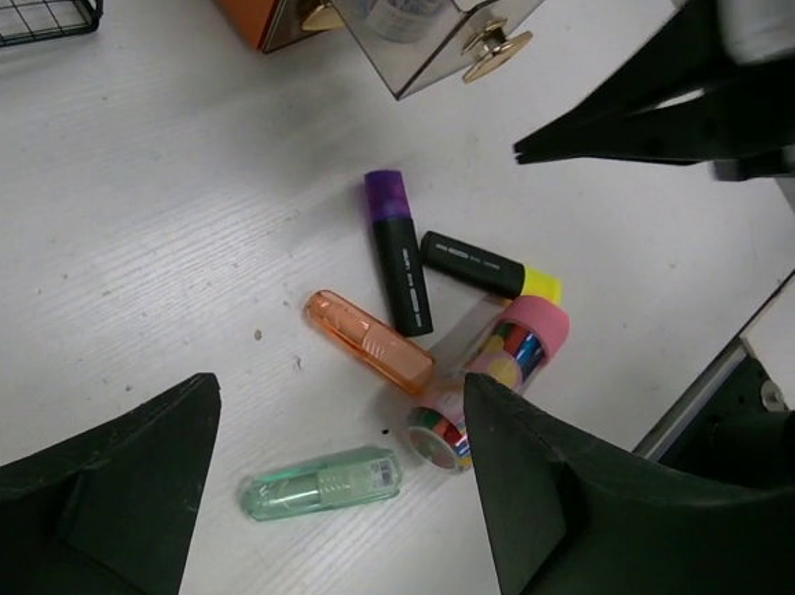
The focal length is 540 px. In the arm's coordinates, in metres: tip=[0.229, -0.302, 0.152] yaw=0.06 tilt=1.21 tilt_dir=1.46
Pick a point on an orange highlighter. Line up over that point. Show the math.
Orange highlighter: at (352, 327)
Going straight down, the gripper lands at: (234, 430)
Gap right in the image ~ 0.061 m
Gap up in the image ~ 0.058 m
Image right, in the arm's axes = (cos(yaw), sin(yaw)) = (cos(0.06), sin(0.06)) = (0.998, 0.060)
Image up, in the arm's axes = (-sin(yaw), cos(yaw)) = (-0.060, 0.998)
Move = gap right * image right + gap up * image up = 0.061 * (0.998, 0.060) + 0.058 * (-0.060, 0.998) = (0.057, 0.062) m
Target = tip + move = (0.229, -0.302) + (0.057, 0.062) = (0.286, -0.240) m
Length of the move = sqrt(0.057**2 + 0.062**2) = 0.084 m
Lined up before the move (within 0.02 m)? 0.084 >= 0.02, so no
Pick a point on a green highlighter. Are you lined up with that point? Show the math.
Green highlighter: at (359, 476)
Going straight down, the gripper lands at: (234, 430)
Gap right in the image ~ 0.066 m
Gap up in the image ~ -0.023 m
Image right, in the arm's axes = (cos(yaw), sin(yaw)) = (cos(0.06), sin(0.06)) = (0.998, 0.060)
Image up, in the arm's axes = (-sin(yaw), cos(yaw)) = (-0.060, 0.998)
Move = gap right * image right + gap up * image up = 0.066 * (0.998, 0.060) + (-0.023) * (-0.060, 0.998) = (0.067, -0.019) m
Target = tip + move = (0.229, -0.302) + (0.067, -0.019) = (0.296, -0.321) m
Length of the move = sqrt(0.067**2 + (-0.019)**2) = 0.070 m
Lined up (within 0.02 m)? 0.070 >= 0.02, so no
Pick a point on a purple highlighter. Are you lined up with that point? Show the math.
Purple highlighter: at (387, 194)
Going straight down, the gripper lands at: (234, 430)
Gap right in the image ~ 0.081 m
Gap up in the image ~ 0.143 m
Image right, in the arm's axes = (cos(yaw), sin(yaw)) = (cos(0.06), sin(0.06)) = (0.998, 0.060)
Image up, in the arm's axes = (-sin(yaw), cos(yaw)) = (-0.060, 0.998)
Move = gap right * image right + gap up * image up = 0.081 * (0.998, 0.060) + 0.143 * (-0.060, 0.998) = (0.072, 0.148) m
Target = tip + move = (0.229, -0.302) + (0.072, 0.148) = (0.301, -0.154) m
Length of the move = sqrt(0.072**2 + 0.148**2) = 0.165 m
Lined up (within 0.02 m)? 0.165 >= 0.02, so no
